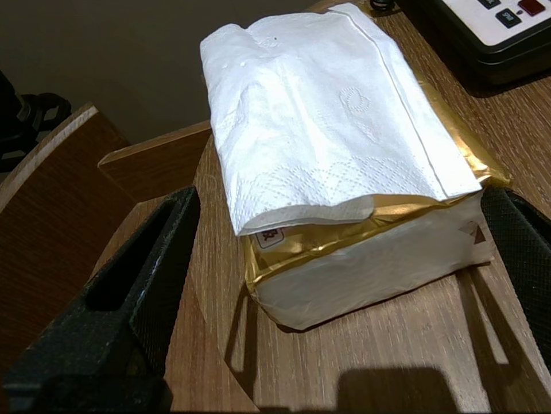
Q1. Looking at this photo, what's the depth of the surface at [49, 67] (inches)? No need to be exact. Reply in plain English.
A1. From the viewpoint of this photo, the surface at [49, 67] is 37 inches away.

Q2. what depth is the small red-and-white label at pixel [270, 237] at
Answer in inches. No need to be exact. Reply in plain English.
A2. The distance from the camera to the small red-and-white label at pixel [270, 237] is 5 inches.

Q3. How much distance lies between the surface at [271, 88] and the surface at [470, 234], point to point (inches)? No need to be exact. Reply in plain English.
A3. Taking depth into account, the surface at [271, 88] and the surface at [470, 234] are 4 inches apart.

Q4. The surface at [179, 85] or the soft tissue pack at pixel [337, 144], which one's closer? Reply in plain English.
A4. Of the two, the soft tissue pack at pixel [337, 144] and the surface at [179, 85], the one nearest the camera is the soft tissue pack at pixel [337, 144].

